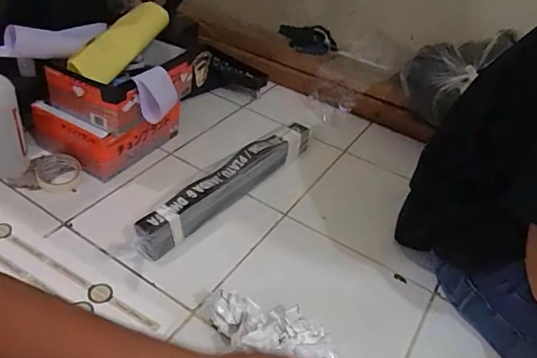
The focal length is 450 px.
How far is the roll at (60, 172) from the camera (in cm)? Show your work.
Endpoints: (34, 171), (81, 171)
True span ≈ 9.6 cm
Span in pixels = 81 - 34 = 47 px
Distance = focal length · true span / span in pixels = 450 · 9.6 / 47 = 91.9 cm
